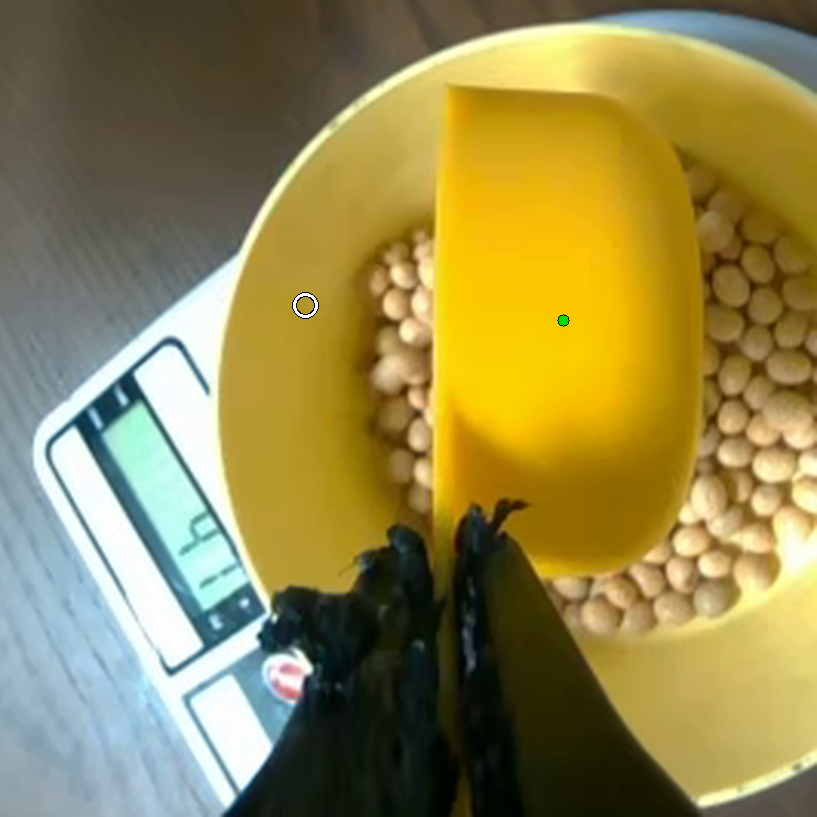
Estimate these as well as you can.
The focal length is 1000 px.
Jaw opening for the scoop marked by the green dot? About 0.034 m
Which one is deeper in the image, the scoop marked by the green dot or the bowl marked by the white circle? The bowl
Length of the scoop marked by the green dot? About 0.061 m
